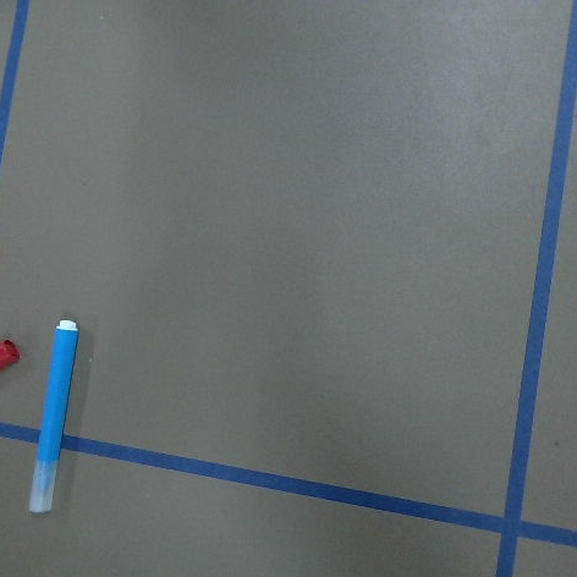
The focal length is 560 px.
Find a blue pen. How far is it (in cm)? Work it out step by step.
Location: (62, 363)
Edge pixels: (39, 512), (68, 321)
Size in pixels = √((68 − 39)² + (512 − 321)²) = 193 px
Physical size ≈ 13.5 cm
Depth = focal length × physical size / size in pixels = 560 × 13.5 / 193 = 39.2 cm
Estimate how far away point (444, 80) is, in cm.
38.6
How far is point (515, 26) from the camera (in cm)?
38.2
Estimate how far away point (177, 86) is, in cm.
41.2
